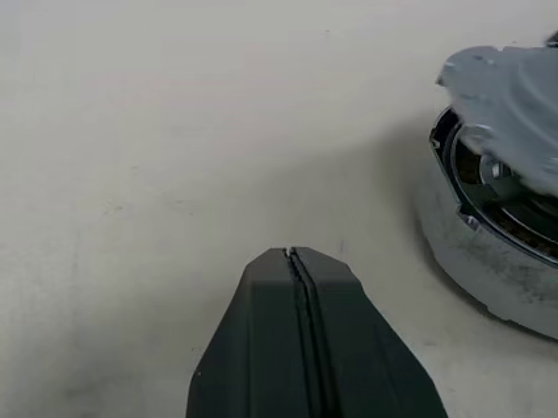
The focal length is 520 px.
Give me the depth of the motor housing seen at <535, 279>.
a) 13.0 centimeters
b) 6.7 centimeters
a
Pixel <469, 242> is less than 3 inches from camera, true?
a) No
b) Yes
a
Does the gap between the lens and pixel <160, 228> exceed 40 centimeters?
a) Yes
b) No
b
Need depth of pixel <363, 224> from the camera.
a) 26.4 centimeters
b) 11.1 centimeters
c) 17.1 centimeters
c
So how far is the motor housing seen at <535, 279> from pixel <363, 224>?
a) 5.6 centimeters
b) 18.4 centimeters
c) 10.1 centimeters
a
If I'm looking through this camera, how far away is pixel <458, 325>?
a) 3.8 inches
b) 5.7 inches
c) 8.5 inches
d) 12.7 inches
b
